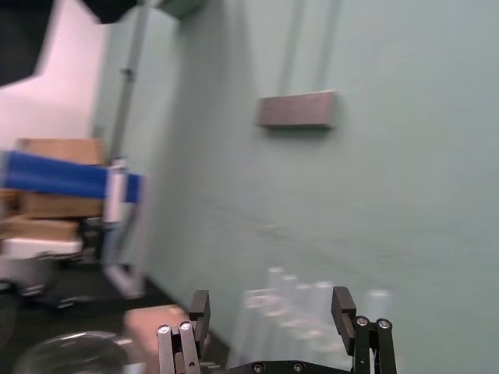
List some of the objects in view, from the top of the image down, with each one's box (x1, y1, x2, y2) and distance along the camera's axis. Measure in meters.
pink box: [258, 90, 336, 129]; 0.777 m
cardboard box: [18, 139, 104, 218]; 1.639 m
cardboard box: [0, 216, 77, 241]; 1.483 m
white box: [2, 238, 82, 259]; 1.416 m
clear glass dish: [14, 331, 136, 374]; 0.309 m

